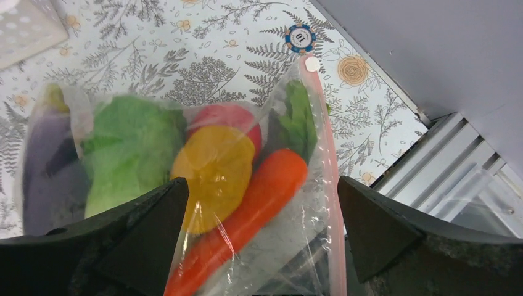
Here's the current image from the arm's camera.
Sideways move to line up with the white perforated basket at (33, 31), please.
[A] right: 10.0 inches [B] left: 10.0 inches
[B]

how far forward along the gripper's axis is the white perforated basket relative to the finger tips
[A] 4.3 inches [B] 8.2 inches
[B]

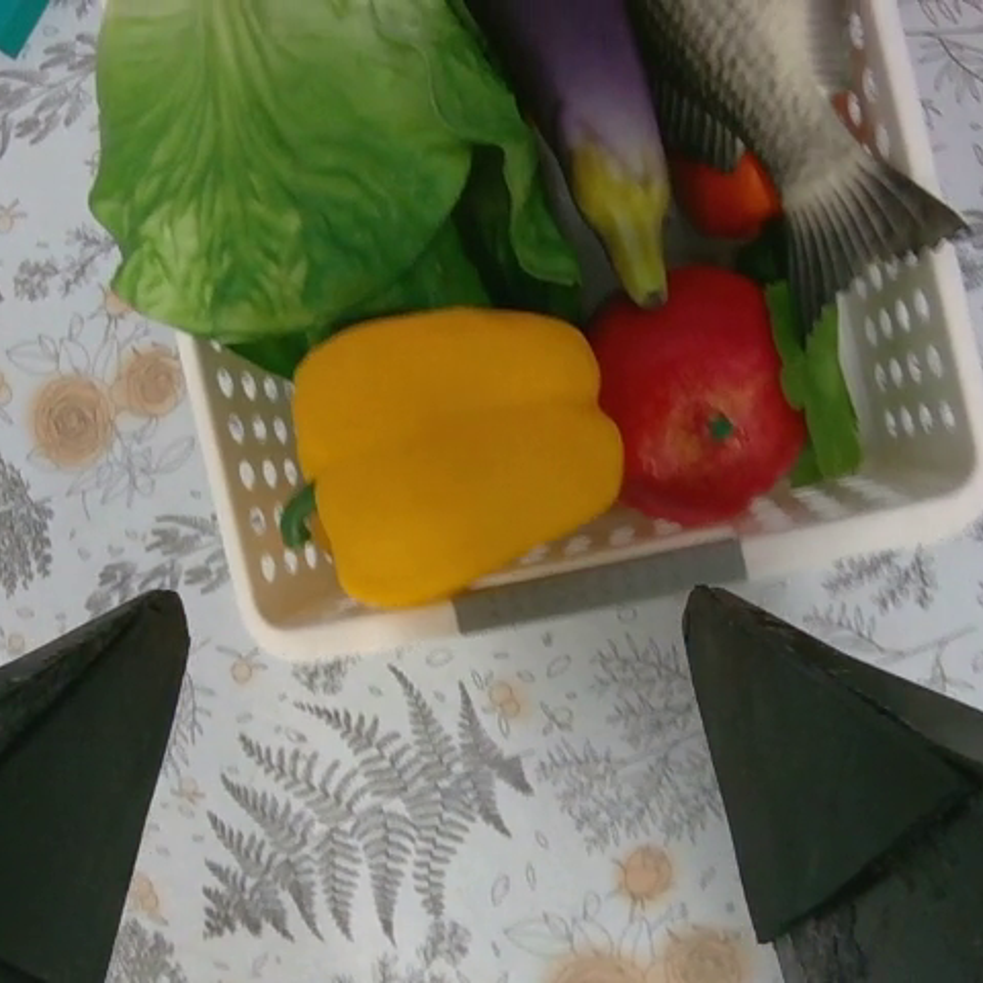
Sideways move to line up with the green lettuce leaf at (300, 113), please.
[A] left: 1.4 inches [B] right: 1.4 inches
[A]

how far forward along the gripper's axis is the green lettuce leaf at (300, 113) relative to the finger tips
[A] 0.6 inches [B] 2.6 inches [C] 1.2 inches [D] 5.7 inches
[D]

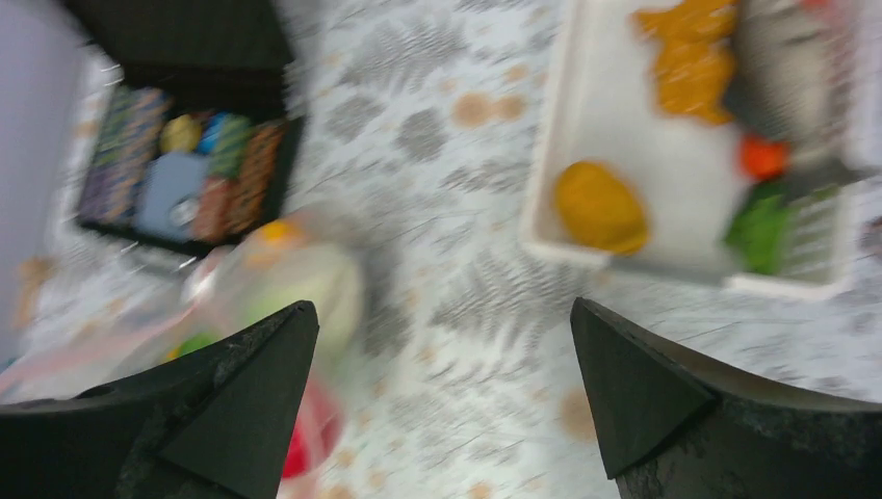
Sideways move to line up with the grey fish, please.
[A] right: 9.8 inches [B] left: 9.8 inches
[A]

how far forward along the gripper's axis is the grey fish relative to the finger tips
[A] 17.5 inches [B] 8.6 inches
[B]

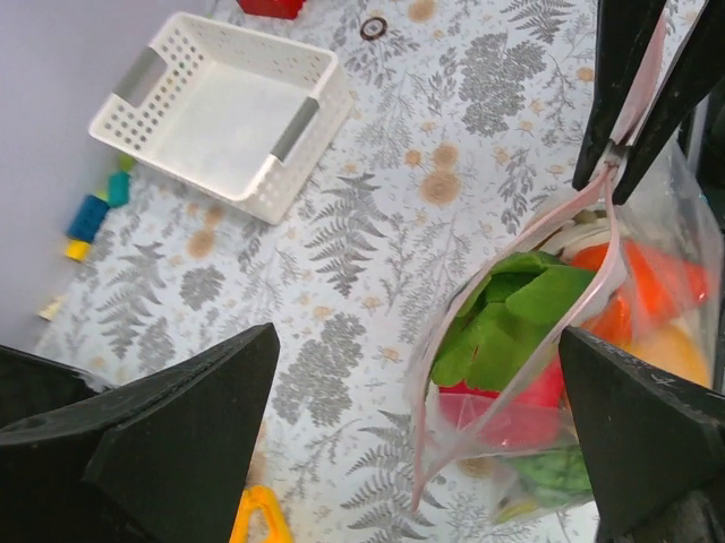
Sideways move to line up with the bag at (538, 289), please.
[A] left: 1.6 inches [B] right: 1.6 inches
[B]

how far forward along the gripper's axis is the bag relative to the finger tips
0.7 inches.

